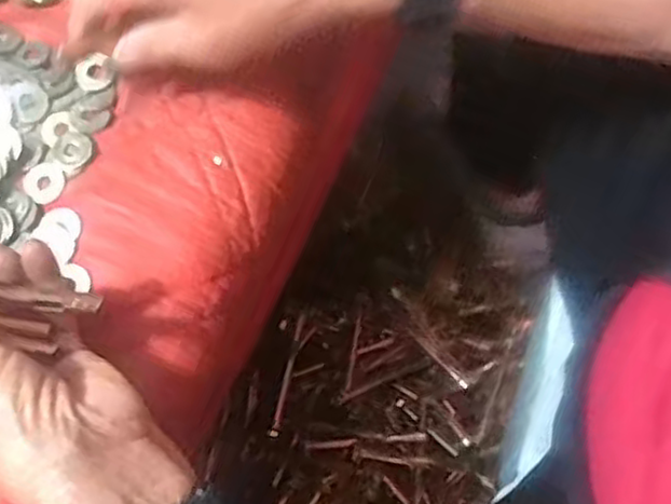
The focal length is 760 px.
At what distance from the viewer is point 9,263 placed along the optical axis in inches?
12.60

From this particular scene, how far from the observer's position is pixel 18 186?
15.70 inches

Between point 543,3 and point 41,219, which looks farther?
point 41,219

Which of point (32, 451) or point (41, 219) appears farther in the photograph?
point (41, 219)

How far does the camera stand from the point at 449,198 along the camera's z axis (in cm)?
80.2

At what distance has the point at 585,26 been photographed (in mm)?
352

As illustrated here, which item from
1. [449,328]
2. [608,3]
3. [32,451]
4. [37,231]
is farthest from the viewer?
[449,328]

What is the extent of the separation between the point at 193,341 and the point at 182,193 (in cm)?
7.8

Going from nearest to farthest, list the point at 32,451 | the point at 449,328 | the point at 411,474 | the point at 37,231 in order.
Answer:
the point at 32,451 → the point at 37,231 → the point at 411,474 → the point at 449,328

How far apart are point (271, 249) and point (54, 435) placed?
18.0cm

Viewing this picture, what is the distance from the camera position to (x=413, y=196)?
806 mm

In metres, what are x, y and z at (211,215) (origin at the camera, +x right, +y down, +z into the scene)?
(-0.065, -0.019, 0.398)

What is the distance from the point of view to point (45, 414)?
26.7 centimetres

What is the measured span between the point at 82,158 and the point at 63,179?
1.6 cm

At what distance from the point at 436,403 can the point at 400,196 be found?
9.20 inches

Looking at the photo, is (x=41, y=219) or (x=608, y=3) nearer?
(x=608, y=3)

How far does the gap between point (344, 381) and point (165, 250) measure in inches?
12.84

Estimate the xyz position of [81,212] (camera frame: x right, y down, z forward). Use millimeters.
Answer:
(-133, -20, 394)

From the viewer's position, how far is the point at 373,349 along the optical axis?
690 millimetres

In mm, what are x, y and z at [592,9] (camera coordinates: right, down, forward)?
(114, -108, 345)

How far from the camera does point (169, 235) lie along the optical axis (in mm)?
390

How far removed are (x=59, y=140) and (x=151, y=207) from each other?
66 mm

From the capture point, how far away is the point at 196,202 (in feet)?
1.305
